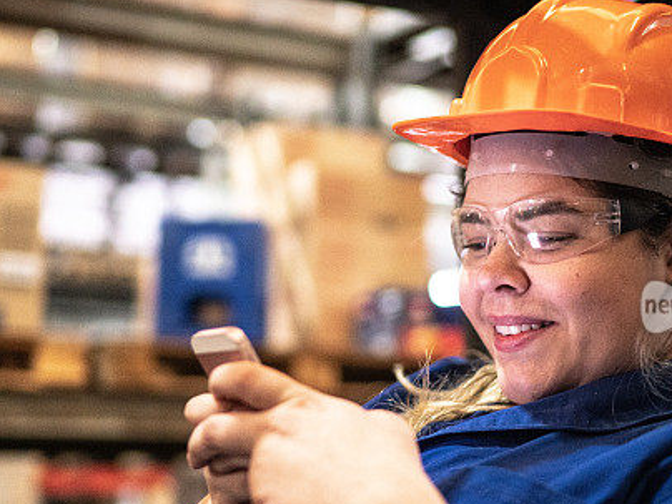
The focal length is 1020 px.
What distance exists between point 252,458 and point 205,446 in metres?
0.07

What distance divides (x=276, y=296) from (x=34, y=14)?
1.79 metres

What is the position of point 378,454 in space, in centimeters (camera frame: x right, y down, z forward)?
(5, 23, 113)

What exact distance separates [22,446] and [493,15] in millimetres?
2601

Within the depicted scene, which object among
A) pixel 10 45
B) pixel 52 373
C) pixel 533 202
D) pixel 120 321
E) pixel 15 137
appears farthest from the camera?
pixel 120 321

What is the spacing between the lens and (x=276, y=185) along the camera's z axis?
471 centimetres

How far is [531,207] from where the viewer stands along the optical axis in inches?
58.9

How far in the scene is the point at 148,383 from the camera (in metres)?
4.00

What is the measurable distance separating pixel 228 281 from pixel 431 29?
1.44m

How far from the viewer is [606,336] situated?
4.86ft

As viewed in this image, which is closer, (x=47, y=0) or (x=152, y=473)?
(x=47, y=0)

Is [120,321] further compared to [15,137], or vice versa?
[120,321]

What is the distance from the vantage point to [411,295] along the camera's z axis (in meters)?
4.21

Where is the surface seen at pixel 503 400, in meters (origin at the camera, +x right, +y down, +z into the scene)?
(0.27, 0.24, 1.66)

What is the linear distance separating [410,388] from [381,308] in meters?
2.48

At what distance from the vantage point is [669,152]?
155cm

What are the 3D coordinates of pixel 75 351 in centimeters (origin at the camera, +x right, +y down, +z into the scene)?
(-103, 40, 403)

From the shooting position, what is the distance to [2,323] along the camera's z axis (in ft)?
13.0

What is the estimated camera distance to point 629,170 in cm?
151

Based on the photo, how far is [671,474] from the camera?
125 centimetres

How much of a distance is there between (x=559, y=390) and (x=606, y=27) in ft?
1.84

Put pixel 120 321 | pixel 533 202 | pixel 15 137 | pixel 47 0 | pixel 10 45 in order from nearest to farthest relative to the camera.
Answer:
pixel 533 202 < pixel 47 0 < pixel 10 45 < pixel 15 137 < pixel 120 321

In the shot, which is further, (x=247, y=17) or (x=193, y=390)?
(x=247, y=17)
